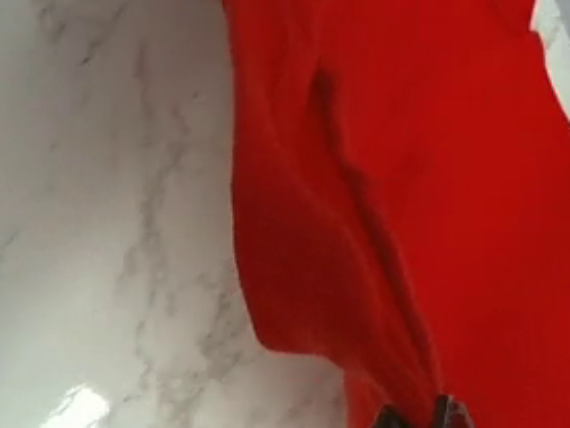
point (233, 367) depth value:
0.402 m
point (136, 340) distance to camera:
0.362 m
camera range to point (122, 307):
0.354 m
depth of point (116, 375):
0.360 m
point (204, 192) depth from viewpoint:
0.367 m
